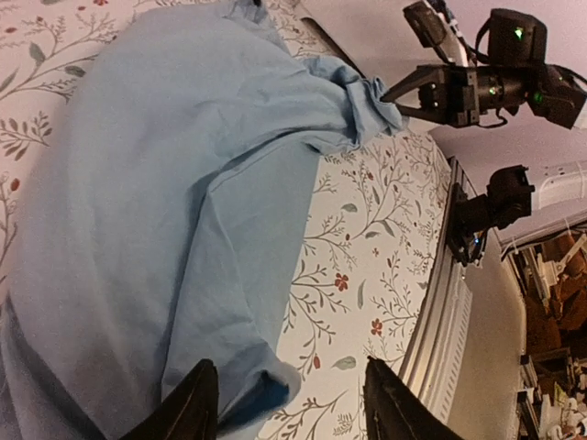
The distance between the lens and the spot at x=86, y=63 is 7.3 inches.
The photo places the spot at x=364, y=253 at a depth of 12.3 inches.
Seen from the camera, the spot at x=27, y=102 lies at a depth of 5.8 inches.
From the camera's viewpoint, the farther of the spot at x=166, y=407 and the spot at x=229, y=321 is the spot at x=229, y=321.
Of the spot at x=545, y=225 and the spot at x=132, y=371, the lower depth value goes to the spot at x=132, y=371.
